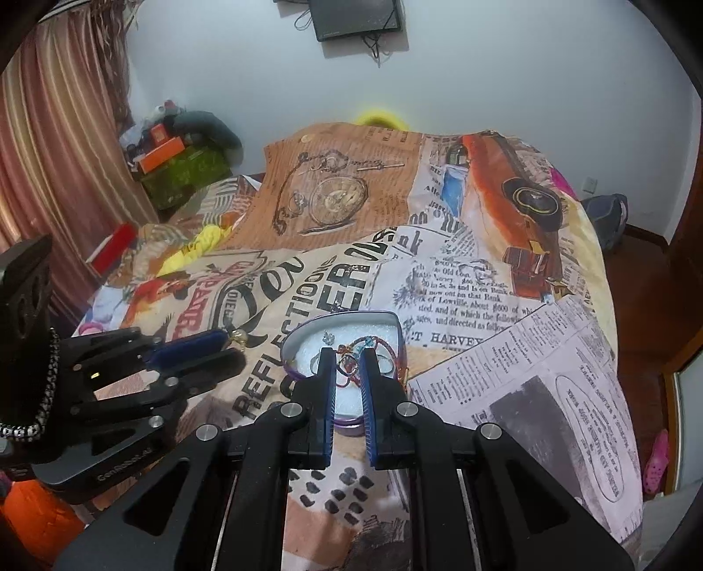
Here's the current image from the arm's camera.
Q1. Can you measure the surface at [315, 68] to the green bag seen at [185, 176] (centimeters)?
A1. The distance is about 91.9 centimeters.

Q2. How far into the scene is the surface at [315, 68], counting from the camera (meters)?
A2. I'd estimate 1.012 meters.

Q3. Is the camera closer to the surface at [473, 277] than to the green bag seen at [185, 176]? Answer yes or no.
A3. Yes.

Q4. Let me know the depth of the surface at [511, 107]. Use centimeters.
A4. Maybe 86.6 centimeters.

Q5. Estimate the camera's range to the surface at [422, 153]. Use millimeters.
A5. Roughly 608 millimeters.

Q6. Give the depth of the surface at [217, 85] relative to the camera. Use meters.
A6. It's 1.153 meters away.

